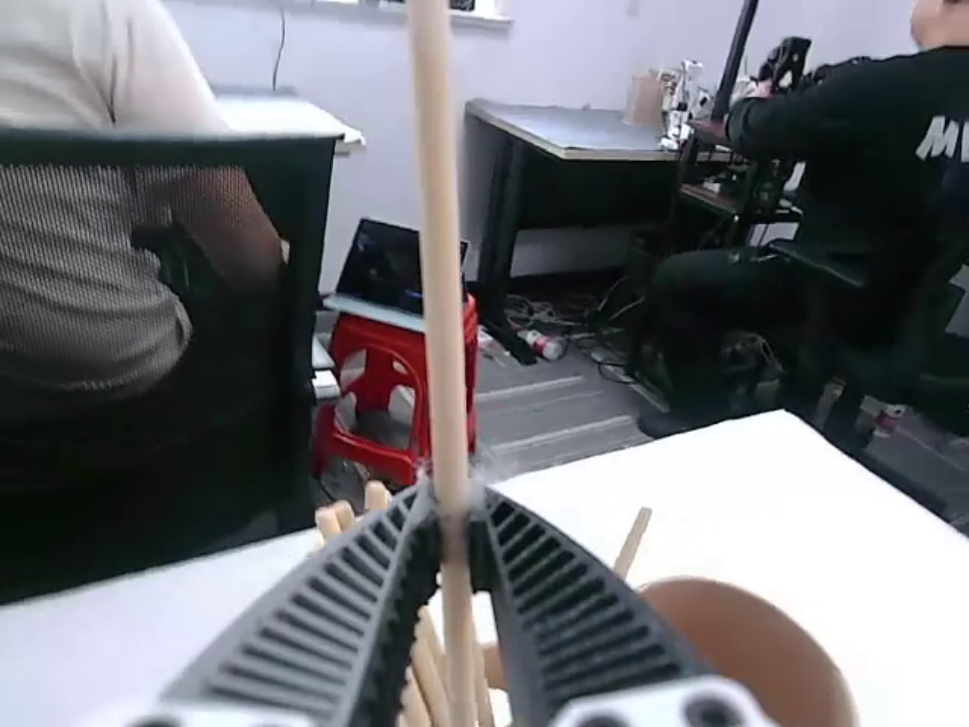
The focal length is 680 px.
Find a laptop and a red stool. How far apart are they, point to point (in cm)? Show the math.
Laptop: pixel (379, 288), depth: about 141.7 cm
Red stool: pixel (405, 352), depth: about 140.4 cm
Offset across the image: about 14.3 cm
Depth offset = 141.7 - 140.4 = 1.3 cm
Distance = sqrt(offset across the image^2 + depth offset^2) = sqrt(14.3^2 + 1.3^2) = 14.4 cm
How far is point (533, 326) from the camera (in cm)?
238.5
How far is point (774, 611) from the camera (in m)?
0.224
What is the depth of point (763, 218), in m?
1.808
